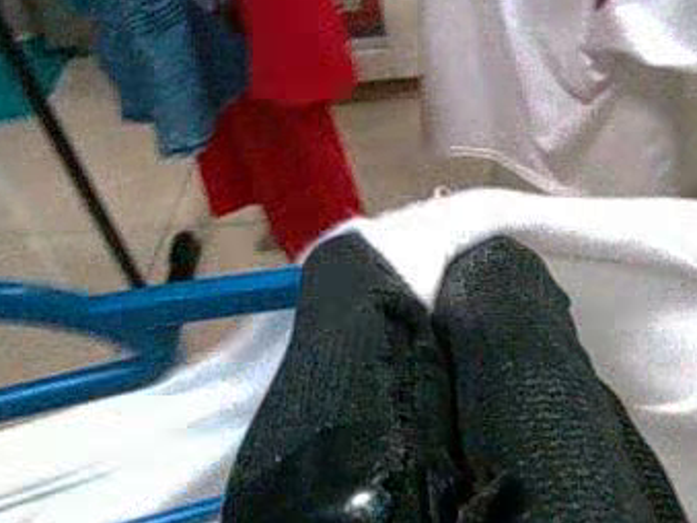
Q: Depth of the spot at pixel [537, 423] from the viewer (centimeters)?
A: 6.4 centimeters
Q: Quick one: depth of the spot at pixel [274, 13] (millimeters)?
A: 661 millimeters
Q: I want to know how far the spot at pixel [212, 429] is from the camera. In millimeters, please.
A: 208 millimeters
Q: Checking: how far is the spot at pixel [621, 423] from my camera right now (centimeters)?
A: 6.9 centimeters
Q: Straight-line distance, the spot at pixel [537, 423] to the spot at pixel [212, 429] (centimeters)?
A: 15.4 centimeters
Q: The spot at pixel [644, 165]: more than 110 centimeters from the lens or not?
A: no
